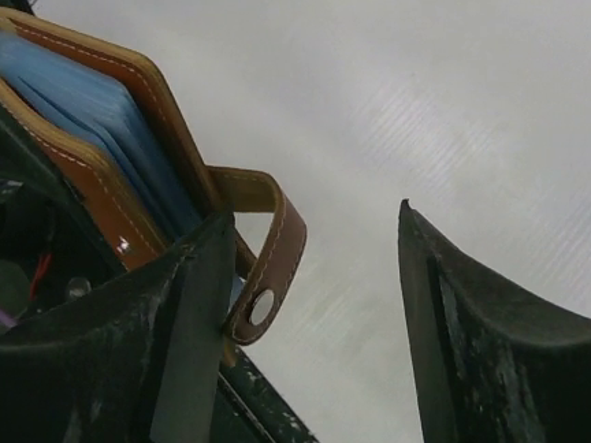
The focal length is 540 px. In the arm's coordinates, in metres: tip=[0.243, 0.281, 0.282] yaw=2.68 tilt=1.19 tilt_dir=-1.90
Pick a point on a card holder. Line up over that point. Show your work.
Card holder: at (137, 239)
Spot straight below the gripper: (315, 221)
Offset right in the picture ~ -0.034 m
Offset up in the picture ~ -0.007 m
Picture right, in the arm's axes = (cos(yaw), sin(yaw)) = (cos(2.68), sin(2.68)) = (-0.895, 0.445)
Picture up, in the arm's axes = (-sin(yaw), cos(yaw)) = (-0.445, -0.895)
Move = offset right * picture right + offset up * picture up = -0.034 * (-0.895, 0.445) + (-0.007) * (-0.445, -0.895) = (0.034, -0.009) m
New position = tip + move = (0.243, 0.281) + (0.034, -0.009) = (0.277, 0.272) m
Distance to move = sqrt(0.034**2 + (-0.009)**2) = 0.035 m
Lined up to begin with (within 0.02 m)? 0.035 >= 0.02, so no
